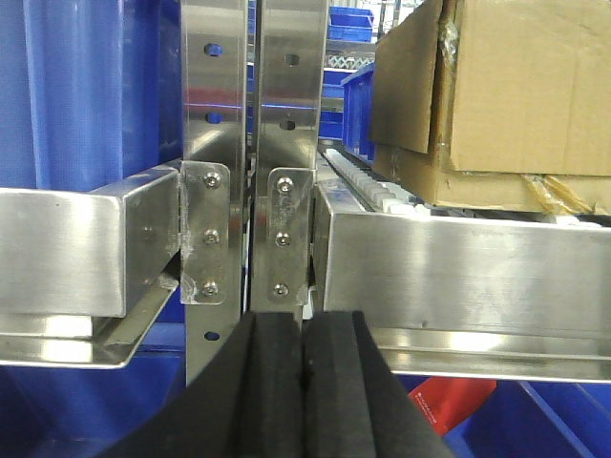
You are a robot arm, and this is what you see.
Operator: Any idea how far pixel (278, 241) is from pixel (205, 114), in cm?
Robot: 11.6 centimeters
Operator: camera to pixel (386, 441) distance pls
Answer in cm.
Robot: 6.9 centimeters
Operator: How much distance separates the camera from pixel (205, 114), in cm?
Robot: 35.3 centimeters
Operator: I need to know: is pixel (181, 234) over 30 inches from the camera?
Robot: nope
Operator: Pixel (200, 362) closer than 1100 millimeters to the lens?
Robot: yep
